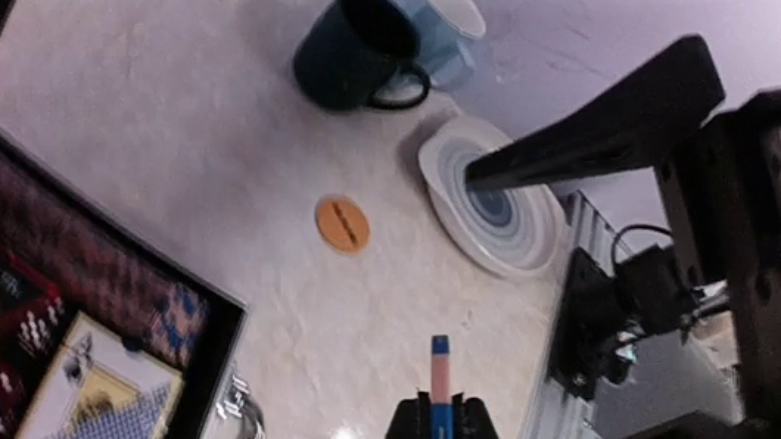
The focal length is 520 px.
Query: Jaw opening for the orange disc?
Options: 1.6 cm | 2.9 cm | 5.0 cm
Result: 5.0 cm
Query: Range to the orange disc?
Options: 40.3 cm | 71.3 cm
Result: 40.3 cm
